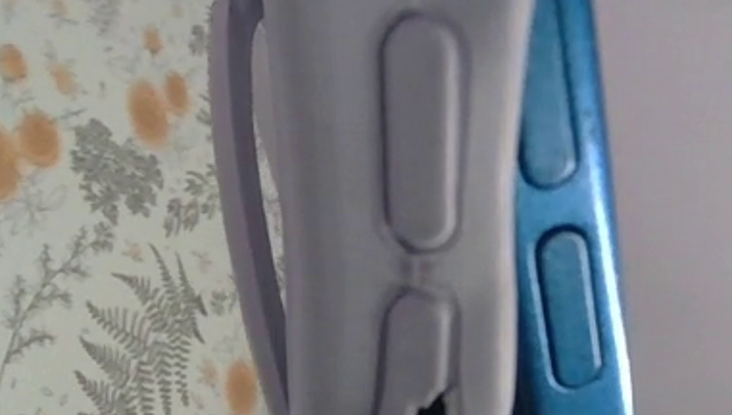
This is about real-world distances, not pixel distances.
spatial distance point <91, 64> to point <158, 0>: 10.1 centimetres
spatial distance point <129, 12> to point <458, 98>: 51.8 centimetres
spatial distance point <104, 221> to point <175, 131>: 10.6 centimetres
farther from lens, point <158, 0> or point <91, 64>: point <158, 0>
point <129, 12> depth: 52.2 centimetres
camera depth of point <354, 179>: 4.3 centimetres
distance from camera to point <458, 98>: 4.1 centimetres
